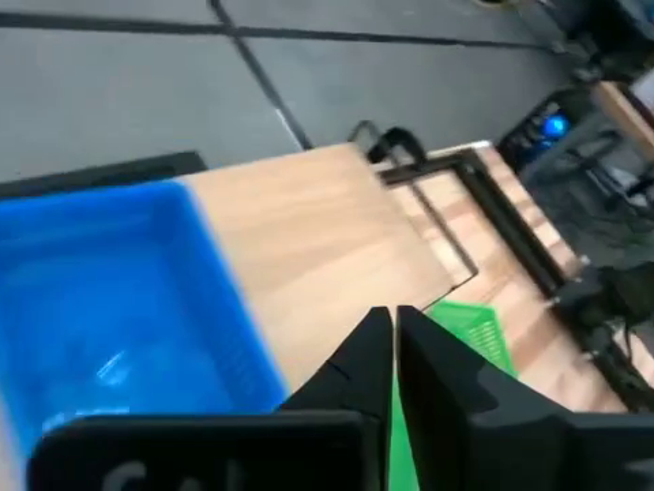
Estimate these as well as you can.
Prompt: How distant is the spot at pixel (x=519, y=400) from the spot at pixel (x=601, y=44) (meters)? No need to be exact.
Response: It comes to 5.1 metres.

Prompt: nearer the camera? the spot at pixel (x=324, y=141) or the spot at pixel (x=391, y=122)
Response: I'd say the spot at pixel (x=324, y=141).

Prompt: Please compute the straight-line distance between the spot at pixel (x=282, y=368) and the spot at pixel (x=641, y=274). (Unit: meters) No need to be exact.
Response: It comes to 0.6 metres.

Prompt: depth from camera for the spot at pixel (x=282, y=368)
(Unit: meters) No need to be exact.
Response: Around 0.3 metres.

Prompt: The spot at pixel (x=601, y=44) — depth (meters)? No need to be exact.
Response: 4.0 metres.

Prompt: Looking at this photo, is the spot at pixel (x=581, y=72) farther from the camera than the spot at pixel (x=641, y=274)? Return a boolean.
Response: True

